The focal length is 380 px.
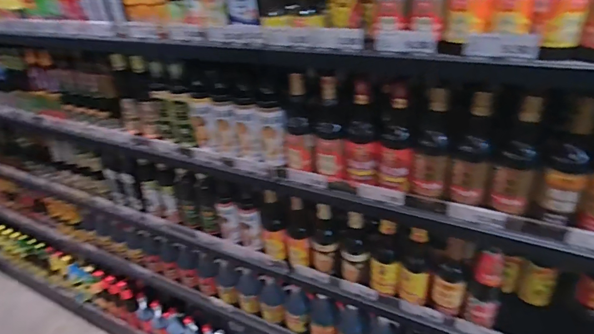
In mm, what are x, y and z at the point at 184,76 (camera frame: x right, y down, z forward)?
(-261, -209, 886)

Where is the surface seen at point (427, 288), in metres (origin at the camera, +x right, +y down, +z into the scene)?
(0.289, 0.270, 0.848)

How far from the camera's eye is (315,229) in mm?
938

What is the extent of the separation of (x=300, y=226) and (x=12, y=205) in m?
1.588

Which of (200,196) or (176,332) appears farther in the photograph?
(176,332)

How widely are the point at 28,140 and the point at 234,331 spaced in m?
1.027

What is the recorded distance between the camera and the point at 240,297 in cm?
124.4

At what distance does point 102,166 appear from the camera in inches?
49.40

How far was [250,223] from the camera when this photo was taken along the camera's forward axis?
1.029 metres

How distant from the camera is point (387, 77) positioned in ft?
2.374

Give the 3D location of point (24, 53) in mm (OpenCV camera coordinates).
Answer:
(-804, -335, 1130)

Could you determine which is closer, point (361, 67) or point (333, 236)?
point (361, 67)

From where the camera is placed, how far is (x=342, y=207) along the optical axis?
0.877 m

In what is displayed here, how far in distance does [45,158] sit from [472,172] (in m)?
1.437

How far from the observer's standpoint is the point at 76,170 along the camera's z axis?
132.6cm

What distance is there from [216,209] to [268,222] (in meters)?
0.160

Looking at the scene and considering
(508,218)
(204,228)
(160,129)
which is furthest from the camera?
(204,228)

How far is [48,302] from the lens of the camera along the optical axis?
1961 mm

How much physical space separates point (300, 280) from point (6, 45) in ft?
3.603

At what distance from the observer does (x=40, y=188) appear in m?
1.523

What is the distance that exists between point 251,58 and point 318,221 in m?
0.409

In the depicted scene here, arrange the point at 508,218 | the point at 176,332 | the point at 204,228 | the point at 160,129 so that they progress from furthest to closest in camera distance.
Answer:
the point at 176,332 > the point at 204,228 > the point at 160,129 > the point at 508,218

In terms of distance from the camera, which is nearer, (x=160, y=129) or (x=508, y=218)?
(x=508, y=218)
